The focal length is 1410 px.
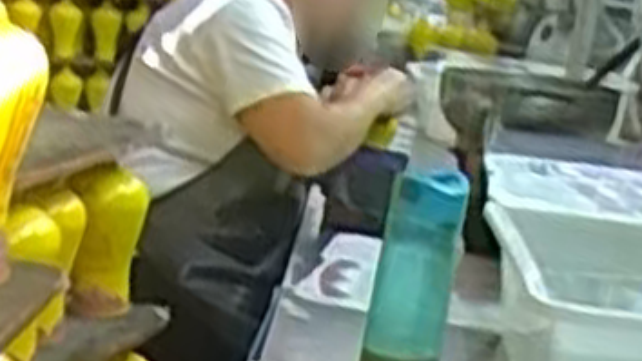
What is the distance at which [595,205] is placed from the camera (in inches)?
63.61

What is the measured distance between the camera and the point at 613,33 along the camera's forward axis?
195.0 centimetres

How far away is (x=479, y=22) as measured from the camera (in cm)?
293.5

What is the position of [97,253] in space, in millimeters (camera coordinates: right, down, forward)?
(-242, 78, 1510)

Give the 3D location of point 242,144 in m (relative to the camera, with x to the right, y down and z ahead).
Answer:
(-0.096, -0.044, 1.712)

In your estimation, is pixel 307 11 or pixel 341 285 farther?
pixel 307 11

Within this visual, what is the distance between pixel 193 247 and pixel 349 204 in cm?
20.7

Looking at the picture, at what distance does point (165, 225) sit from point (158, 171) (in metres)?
0.069

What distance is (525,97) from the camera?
6.214 ft

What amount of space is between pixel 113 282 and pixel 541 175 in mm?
540

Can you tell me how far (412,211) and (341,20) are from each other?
2.267 ft

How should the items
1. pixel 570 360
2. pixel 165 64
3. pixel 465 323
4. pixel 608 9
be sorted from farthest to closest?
pixel 608 9 > pixel 165 64 > pixel 465 323 > pixel 570 360

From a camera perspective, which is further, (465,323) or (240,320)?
(240,320)

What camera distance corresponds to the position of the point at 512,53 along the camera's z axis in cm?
277.1

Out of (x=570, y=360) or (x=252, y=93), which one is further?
(x=252, y=93)

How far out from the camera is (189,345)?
177.9 centimetres

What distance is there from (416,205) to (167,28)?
24.67 inches

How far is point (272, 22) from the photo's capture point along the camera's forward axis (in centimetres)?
158.7

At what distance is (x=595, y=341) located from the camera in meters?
1.141

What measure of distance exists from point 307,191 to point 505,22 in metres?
1.120

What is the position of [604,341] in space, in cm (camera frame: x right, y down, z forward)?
(22.6, 12.8, 112.2)

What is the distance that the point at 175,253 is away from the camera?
5.818ft

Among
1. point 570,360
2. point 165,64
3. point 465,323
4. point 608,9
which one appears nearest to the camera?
point 570,360
